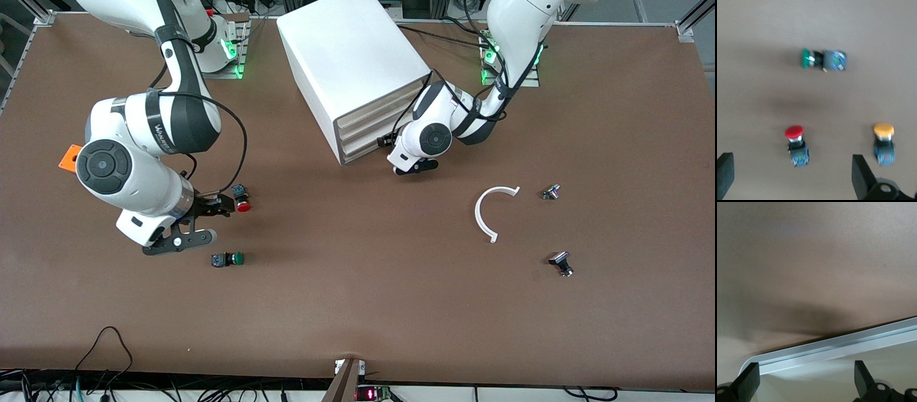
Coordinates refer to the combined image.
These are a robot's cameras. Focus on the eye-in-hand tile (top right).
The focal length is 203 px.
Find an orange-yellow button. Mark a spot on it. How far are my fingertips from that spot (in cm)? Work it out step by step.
Where the fingertips would meet: at (794, 159), depth ≈ 16.4 cm
Orange-yellow button: at (884, 142), depth ≈ 41.6 cm
Forward = object depth − fingertip depth = 41.6 − 16.4 = 25.2 cm
Right of the fingertips ≈ 16.9 cm
Down from the fingertips ≈ 5.8 cm
Straight-line distance = √(forward² + right² + down²) = √(25.2² + 16.9² + 5.8²) = 30.9 cm
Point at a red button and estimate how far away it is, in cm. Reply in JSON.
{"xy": [796, 143], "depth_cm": 40.6}
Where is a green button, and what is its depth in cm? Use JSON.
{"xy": [822, 59], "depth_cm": 37.0}
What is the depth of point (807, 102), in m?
0.41
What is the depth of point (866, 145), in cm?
44.0
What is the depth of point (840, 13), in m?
0.38
